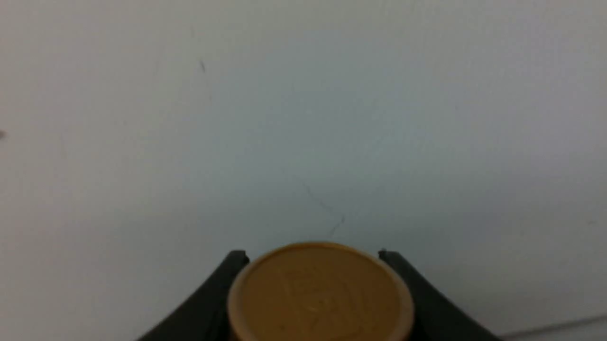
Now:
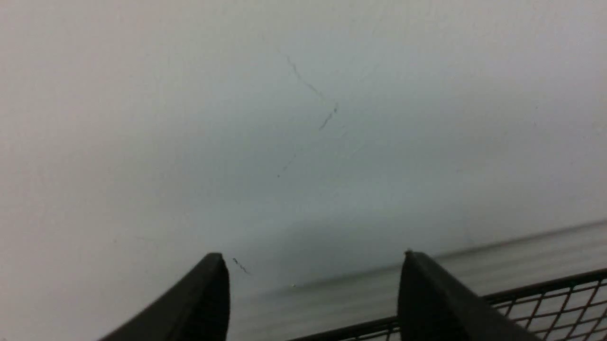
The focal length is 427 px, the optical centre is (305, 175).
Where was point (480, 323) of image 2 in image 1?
on the gripper
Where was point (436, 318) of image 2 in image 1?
on the gripper
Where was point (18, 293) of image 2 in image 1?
out of view
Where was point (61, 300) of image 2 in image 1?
out of view
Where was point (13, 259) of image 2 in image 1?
out of view
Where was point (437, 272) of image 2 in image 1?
on the gripper
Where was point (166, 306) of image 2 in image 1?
on the gripper
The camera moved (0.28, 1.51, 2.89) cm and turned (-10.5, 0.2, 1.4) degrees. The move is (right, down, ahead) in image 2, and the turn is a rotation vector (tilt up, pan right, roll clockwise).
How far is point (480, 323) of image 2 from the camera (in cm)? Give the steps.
In image 1: it moves with the camera, so can't triangulate
Estimated depth ≈ 7.9 cm
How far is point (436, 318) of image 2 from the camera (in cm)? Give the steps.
In image 1: it moves with the camera, so can't triangulate
Estimated depth ≈ 9.1 cm
